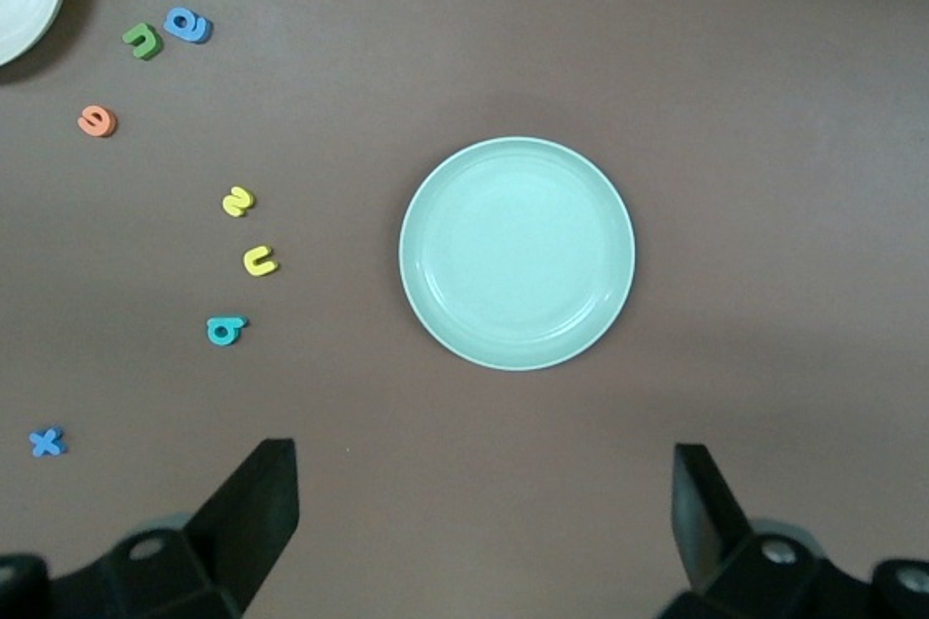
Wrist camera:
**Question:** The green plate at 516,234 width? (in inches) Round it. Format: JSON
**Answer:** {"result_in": 8}

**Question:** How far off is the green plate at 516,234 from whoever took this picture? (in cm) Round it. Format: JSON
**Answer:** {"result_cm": 56}

